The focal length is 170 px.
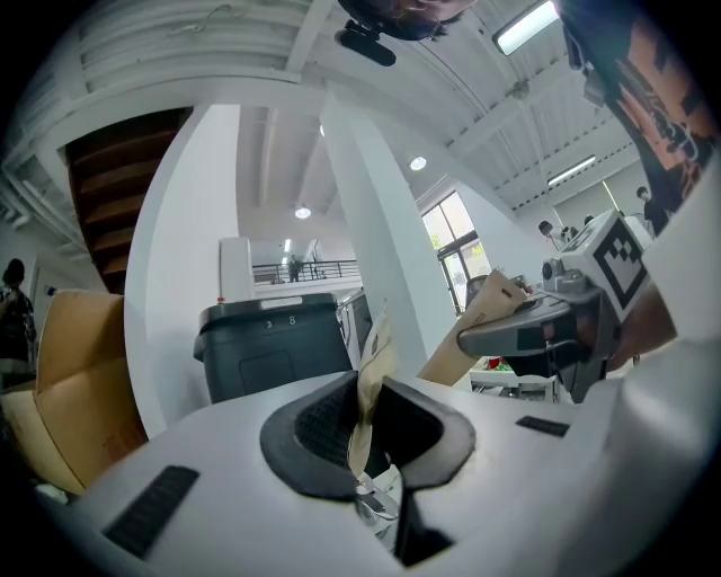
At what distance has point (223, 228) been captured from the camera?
4.721ft

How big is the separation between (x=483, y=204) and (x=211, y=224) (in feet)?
19.10

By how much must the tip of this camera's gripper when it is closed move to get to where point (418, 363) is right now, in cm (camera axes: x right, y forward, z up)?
(16.5, 36.5, -18.1)

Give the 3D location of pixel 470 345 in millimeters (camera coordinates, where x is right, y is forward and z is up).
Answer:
(99, 135, -54)

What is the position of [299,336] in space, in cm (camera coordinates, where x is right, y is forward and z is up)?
(-21.4, 55.3, -17.3)

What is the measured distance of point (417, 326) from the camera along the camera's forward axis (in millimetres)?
468

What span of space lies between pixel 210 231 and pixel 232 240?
38.3 cm

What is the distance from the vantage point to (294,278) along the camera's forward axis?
18.566ft

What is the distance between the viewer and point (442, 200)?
4.82 meters

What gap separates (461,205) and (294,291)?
590.0cm

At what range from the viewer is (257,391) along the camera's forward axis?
1.360ft

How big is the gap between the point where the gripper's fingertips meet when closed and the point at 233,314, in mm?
475

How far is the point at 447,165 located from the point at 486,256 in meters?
3.83

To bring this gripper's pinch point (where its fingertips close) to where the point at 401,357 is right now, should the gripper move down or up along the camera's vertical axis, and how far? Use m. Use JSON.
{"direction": "down", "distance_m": 0.188}

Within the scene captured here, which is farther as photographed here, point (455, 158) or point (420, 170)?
point (420, 170)

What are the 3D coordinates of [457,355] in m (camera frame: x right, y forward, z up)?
(0.095, 0.148, -0.069)

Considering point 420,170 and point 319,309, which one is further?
point 420,170

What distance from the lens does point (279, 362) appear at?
484mm

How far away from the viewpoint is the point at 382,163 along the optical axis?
0.63 meters

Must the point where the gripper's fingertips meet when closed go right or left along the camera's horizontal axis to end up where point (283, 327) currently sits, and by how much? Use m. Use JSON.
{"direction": "left", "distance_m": 0.267}

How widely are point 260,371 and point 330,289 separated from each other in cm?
561.6

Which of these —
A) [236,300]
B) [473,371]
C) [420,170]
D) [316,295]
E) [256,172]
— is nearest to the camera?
[316,295]

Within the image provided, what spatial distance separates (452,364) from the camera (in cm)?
15.2

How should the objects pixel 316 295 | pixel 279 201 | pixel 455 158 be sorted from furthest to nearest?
1. pixel 279 201
2. pixel 455 158
3. pixel 316 295

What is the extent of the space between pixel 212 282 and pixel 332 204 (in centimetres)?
501.4

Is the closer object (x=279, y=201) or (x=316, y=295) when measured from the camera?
(x=316, y=295)

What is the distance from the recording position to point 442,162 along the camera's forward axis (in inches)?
64.90
